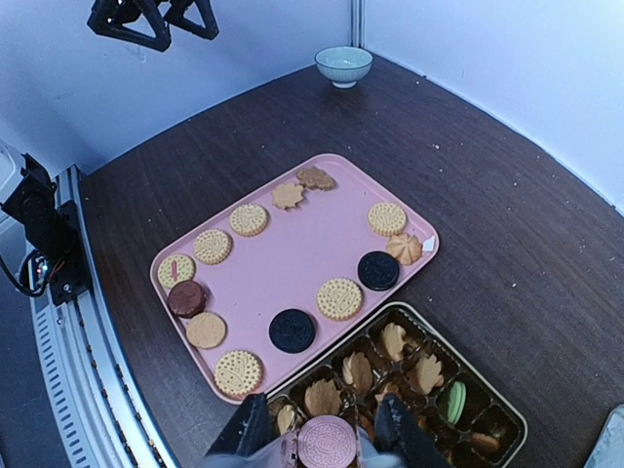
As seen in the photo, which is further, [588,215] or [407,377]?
[588,215]

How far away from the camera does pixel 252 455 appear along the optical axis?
0.07m

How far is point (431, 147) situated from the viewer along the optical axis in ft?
1.62

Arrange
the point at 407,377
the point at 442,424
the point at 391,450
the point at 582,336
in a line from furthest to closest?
1. the point at 582,336
2. the point at 407,377
3. the point at 442,424
4. the point at 391,450

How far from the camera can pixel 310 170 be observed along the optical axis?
17.96 inches

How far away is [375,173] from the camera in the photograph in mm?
463

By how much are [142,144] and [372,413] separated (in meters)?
0.57

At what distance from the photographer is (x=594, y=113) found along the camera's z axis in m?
0.39

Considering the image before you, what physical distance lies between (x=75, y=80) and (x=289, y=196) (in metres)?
0.45

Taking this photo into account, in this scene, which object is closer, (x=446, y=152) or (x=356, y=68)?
(x=446, y=152)

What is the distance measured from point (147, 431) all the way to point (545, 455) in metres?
0.41

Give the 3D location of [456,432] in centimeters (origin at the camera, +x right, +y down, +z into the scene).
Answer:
(11.3, 16.2, 21.7)

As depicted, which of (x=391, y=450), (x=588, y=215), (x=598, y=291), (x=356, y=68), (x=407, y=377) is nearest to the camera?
(x=391, y=450)

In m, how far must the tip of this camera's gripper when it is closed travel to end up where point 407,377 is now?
0.21

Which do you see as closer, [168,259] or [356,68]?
[168,259]

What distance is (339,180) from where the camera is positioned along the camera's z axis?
45.2 centimetres

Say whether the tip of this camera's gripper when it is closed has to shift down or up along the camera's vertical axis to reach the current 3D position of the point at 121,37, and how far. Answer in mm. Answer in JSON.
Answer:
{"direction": "up", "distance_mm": 231}

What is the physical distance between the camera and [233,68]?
626 mm

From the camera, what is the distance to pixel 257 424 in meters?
0.08

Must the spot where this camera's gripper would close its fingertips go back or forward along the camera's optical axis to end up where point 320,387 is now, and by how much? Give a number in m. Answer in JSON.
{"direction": "forward", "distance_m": 0.173}

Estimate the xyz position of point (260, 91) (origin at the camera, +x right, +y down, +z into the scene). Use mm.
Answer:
(-113, -283, 621)

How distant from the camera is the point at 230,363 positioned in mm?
303

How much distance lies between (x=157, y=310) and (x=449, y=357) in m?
0.32

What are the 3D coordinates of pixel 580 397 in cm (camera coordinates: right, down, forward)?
(29.5, 18.5, 25.5)

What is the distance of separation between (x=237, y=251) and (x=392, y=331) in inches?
8.10

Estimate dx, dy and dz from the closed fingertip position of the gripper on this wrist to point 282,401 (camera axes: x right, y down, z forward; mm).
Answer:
(-31, 89, 163)

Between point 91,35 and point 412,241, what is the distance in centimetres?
60.8
